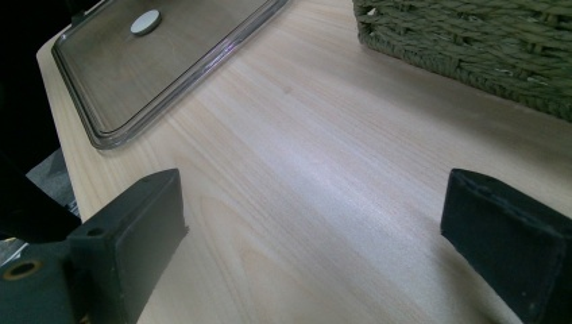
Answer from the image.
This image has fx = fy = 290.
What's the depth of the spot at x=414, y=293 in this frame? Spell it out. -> One hundred three millimetres.
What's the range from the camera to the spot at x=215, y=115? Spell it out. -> One hundred ninety-four millimetres.
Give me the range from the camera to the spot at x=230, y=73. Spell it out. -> Two hundred thirteen millimetres.
